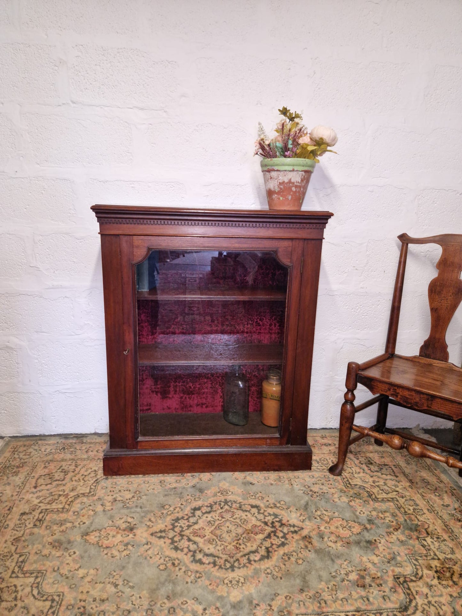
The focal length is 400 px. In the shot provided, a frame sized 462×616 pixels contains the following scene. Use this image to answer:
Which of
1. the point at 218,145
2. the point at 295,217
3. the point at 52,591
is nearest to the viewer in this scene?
the point at 52,591

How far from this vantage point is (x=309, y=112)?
1.93m

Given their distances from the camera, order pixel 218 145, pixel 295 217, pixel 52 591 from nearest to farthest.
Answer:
pixel 52 591 → pixel 295 217 → pixel 218 145

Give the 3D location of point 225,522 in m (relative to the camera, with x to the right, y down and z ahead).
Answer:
(-0.02, 0.83, 1.55)

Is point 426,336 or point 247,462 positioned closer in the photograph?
point 247,462

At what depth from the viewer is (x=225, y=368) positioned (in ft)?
6.02

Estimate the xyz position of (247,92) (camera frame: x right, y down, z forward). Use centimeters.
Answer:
(8, -101, 188)

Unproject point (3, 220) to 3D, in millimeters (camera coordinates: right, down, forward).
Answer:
(-1077, -412, 1894)

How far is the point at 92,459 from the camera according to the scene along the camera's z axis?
1930mm

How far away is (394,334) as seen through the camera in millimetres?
2043

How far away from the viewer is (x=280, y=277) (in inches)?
67.1

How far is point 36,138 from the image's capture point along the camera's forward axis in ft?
6.03

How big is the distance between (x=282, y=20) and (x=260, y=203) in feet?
2.68

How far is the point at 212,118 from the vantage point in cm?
189

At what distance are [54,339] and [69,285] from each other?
29 centimetres

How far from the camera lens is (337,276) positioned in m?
2.10

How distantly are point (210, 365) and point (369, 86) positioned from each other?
60.6 inches

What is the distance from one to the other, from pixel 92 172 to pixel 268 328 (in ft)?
3.59

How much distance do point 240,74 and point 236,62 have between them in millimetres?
52

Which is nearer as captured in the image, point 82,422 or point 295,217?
point 295,217

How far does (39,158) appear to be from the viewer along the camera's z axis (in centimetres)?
185

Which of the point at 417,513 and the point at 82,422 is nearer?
the point at 417,513

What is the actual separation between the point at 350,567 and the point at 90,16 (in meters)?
2.43
